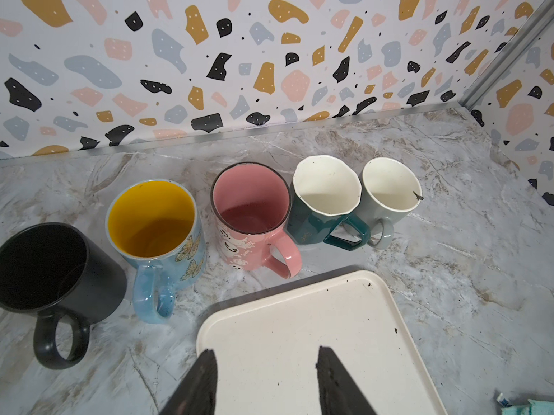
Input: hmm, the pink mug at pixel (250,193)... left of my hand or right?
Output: Left, no doubt.
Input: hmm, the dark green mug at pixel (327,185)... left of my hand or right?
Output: Right, no doubt.
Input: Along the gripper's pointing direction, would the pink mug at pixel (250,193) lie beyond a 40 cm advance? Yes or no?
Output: No.
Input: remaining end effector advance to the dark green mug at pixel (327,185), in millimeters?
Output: Around 254 mm to go.
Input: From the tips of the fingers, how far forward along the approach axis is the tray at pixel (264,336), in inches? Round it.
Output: That'd be 6 in.
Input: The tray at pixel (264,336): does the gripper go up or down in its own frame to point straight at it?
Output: Go down.
